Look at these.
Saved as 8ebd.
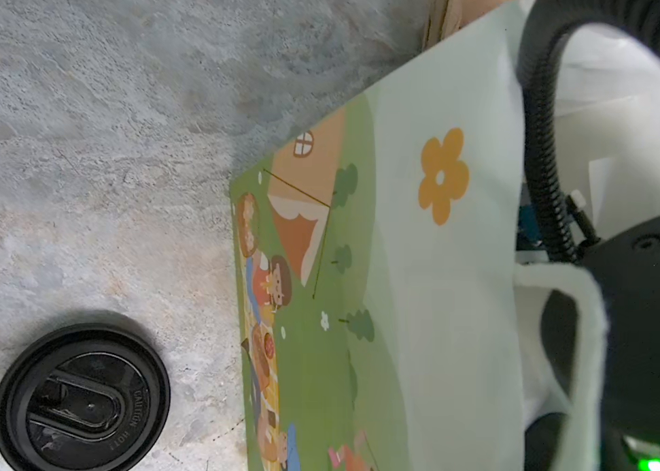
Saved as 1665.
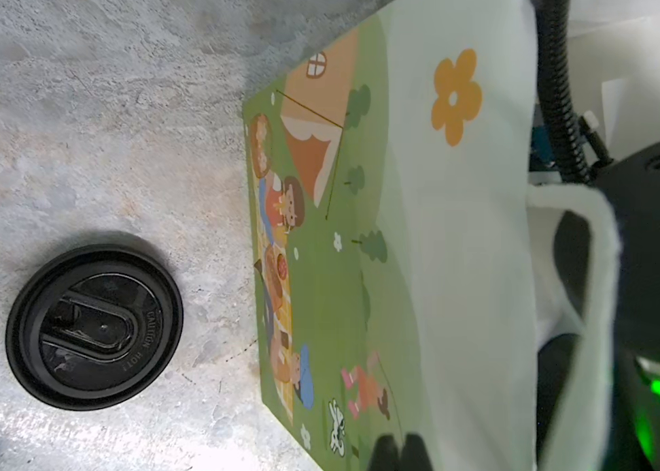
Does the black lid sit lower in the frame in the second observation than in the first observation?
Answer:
No
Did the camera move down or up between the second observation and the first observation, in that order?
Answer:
Up
